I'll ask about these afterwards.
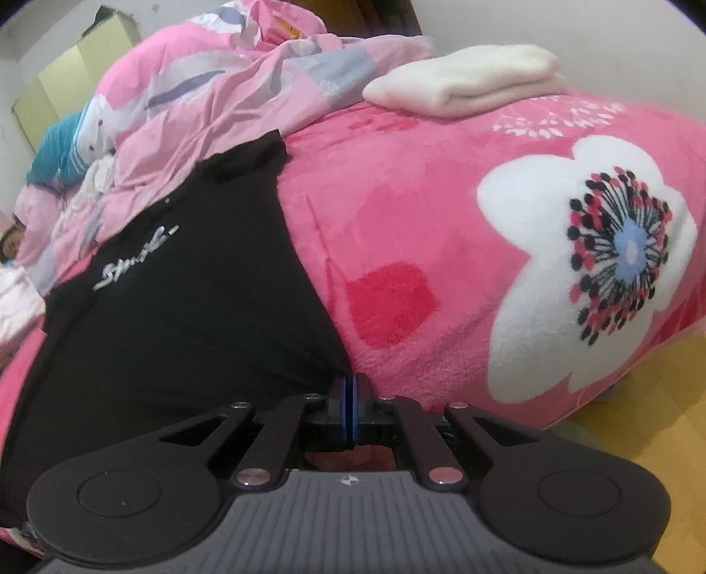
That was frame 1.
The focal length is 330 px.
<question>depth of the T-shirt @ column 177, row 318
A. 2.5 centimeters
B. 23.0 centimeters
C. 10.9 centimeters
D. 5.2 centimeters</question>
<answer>B</answer>
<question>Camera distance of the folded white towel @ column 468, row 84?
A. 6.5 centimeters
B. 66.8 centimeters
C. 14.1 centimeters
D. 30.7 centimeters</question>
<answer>D</answer>
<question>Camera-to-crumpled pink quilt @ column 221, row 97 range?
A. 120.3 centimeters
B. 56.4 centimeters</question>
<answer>B</answer>
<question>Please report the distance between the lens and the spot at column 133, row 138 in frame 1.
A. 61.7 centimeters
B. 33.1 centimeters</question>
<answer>A</answer>
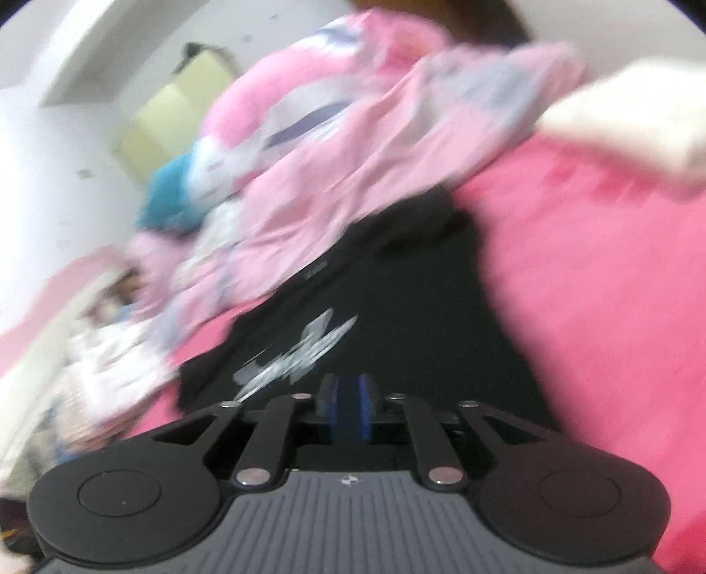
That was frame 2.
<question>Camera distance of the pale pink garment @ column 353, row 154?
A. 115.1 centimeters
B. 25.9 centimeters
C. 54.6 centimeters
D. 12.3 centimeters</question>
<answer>C</answer>
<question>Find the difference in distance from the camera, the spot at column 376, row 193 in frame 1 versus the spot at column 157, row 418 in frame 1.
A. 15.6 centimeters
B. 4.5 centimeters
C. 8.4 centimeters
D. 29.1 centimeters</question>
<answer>C</answer>
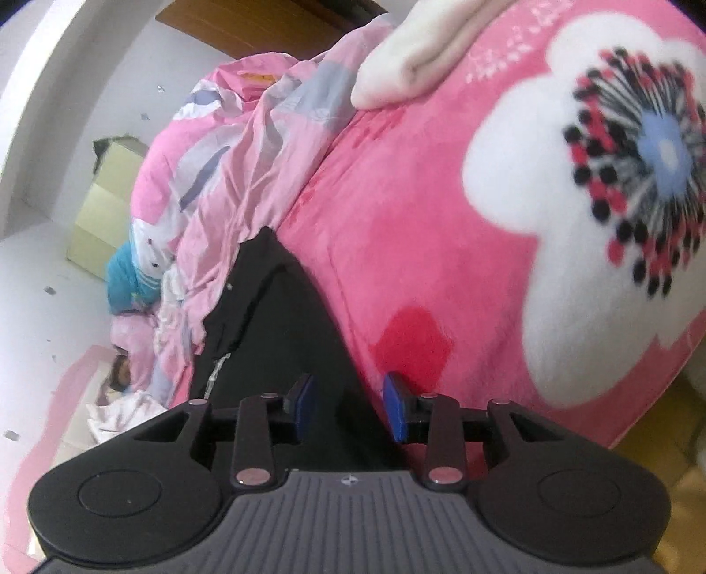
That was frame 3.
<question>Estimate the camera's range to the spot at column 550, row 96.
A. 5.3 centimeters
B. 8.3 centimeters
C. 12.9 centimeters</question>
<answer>C</answer>
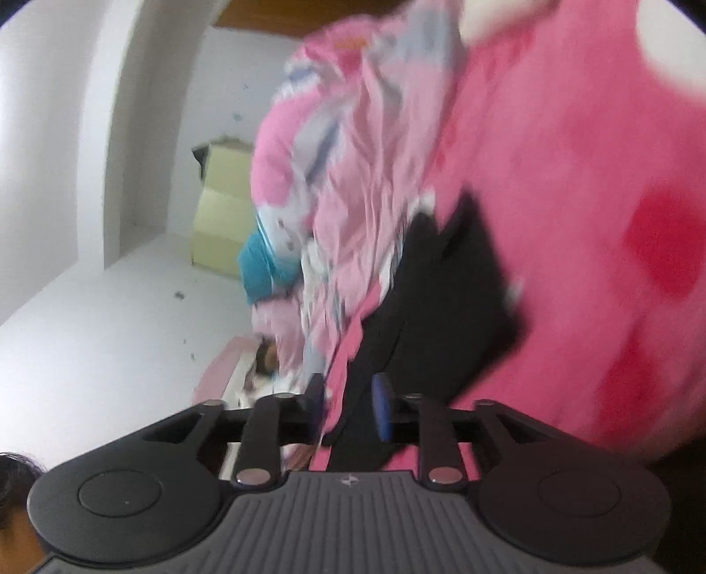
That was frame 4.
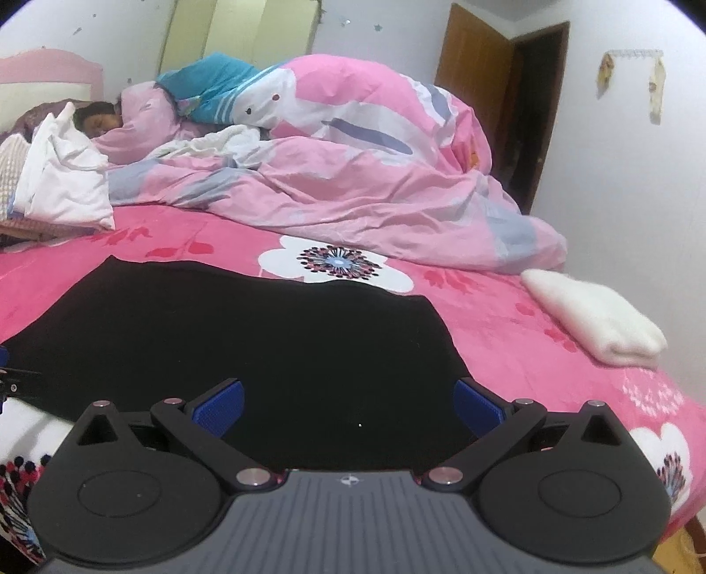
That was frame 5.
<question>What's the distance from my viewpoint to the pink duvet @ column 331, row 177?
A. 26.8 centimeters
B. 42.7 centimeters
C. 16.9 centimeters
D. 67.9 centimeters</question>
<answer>D</answer>
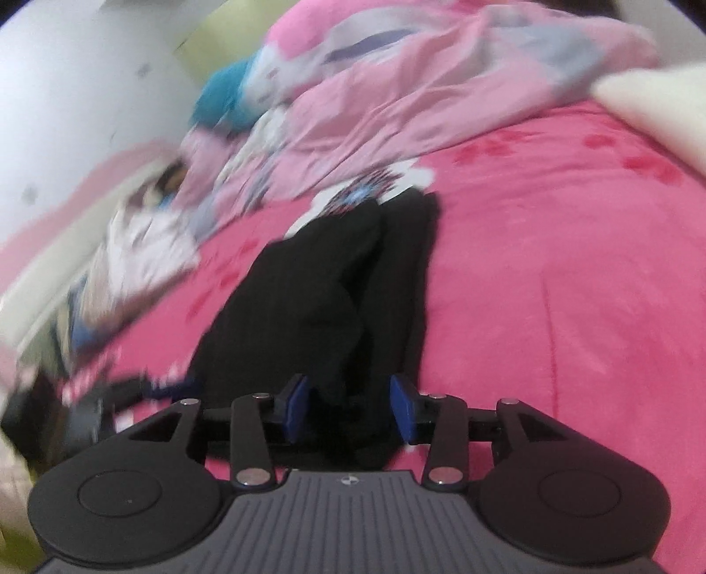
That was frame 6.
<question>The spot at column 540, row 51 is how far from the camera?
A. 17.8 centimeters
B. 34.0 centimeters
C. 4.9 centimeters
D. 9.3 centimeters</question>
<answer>B</answer>
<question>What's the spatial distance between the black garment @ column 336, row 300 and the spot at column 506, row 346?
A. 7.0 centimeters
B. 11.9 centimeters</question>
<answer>B</answer>
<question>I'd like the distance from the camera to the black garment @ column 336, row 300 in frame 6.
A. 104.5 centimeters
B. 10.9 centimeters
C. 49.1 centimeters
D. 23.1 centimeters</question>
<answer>D</answer>
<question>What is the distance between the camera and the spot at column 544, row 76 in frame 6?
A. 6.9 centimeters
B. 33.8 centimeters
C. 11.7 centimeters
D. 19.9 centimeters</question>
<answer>B</answer>
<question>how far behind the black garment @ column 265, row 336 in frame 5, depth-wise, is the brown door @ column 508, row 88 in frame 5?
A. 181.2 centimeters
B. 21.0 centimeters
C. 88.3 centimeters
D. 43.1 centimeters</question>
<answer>A</answer>
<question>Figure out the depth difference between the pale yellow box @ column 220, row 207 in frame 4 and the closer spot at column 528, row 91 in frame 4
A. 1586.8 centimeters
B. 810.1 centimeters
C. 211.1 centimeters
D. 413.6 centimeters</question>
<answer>C</answer>
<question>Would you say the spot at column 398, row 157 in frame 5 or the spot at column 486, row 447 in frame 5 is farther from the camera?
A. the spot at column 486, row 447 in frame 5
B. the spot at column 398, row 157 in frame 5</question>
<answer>B</answer>
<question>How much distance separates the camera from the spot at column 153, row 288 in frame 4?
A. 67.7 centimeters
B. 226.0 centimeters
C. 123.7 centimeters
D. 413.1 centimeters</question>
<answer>B</answer>
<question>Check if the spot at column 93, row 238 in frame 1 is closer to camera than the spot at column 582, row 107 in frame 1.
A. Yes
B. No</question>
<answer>B</answer>
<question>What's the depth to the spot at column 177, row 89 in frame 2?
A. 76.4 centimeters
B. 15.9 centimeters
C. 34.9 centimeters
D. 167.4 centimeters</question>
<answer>D</answer>
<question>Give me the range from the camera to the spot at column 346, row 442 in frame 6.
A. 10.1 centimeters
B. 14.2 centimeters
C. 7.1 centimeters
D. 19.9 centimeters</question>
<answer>B</answer>
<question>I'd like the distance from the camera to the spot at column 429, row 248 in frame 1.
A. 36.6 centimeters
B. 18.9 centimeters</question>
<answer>B</answer>
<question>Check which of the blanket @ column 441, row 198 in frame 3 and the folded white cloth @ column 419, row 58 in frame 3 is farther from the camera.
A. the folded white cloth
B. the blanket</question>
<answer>A</answer>
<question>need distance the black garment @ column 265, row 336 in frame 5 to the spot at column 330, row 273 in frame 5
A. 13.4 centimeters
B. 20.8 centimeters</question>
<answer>B</answer>
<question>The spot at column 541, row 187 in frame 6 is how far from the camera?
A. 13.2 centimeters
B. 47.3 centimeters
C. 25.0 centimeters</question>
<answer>C</answer>
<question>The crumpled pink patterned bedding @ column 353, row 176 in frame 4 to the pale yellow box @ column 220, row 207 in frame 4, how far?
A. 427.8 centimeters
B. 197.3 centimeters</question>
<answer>B</answer>
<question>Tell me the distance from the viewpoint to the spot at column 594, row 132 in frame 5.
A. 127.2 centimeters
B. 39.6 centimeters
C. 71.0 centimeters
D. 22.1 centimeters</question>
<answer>A</answer>
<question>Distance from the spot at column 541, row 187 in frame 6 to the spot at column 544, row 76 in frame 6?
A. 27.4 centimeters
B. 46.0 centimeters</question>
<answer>A</answer>
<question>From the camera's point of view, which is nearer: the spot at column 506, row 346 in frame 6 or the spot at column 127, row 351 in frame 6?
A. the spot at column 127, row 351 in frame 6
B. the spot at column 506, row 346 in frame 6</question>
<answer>B</answer>
